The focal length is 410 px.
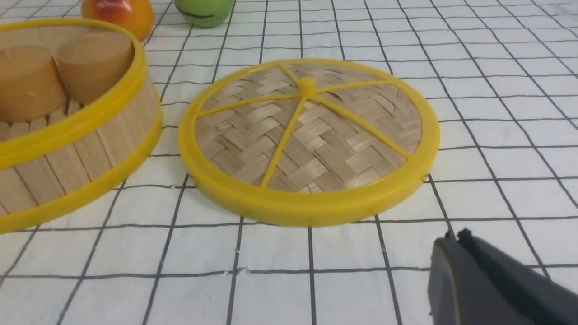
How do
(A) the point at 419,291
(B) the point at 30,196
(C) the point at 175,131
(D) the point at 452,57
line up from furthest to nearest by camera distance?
(D) the point at 452,57 → (C) the point at 175,131 → (B) the point at 30,196 → (A) the point at 419,291

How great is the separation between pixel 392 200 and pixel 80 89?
27.7cm

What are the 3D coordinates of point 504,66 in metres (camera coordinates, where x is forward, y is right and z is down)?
(0.452, 0.227, -0.114)

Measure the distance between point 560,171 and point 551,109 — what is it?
94 mm

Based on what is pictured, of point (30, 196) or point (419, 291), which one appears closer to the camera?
point (419, 291)

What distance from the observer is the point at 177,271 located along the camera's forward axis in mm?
262

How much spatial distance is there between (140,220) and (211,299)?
0.295 feet

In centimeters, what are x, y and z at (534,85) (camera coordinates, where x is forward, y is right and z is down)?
(42.0, 24.1, -8.7)

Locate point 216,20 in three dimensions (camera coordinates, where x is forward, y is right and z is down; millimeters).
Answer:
(543, -107, -198)

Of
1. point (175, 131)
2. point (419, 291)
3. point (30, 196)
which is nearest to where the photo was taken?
point (419, 291)

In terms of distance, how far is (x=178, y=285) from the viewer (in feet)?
0.83

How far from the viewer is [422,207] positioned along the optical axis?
29.7 cm

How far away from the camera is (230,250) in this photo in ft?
0.90

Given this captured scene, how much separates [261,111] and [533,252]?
221 millimetres

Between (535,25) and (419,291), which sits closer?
(419,291)

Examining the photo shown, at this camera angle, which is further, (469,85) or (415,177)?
(469,85)

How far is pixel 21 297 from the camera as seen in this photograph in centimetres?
25.0

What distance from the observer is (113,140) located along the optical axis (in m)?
0.31

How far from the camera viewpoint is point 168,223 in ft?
0.96

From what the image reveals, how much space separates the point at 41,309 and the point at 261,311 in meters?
0.13

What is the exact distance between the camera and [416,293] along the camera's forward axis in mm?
245

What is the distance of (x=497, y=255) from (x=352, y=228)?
0.19m

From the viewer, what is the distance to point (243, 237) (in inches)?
11.04
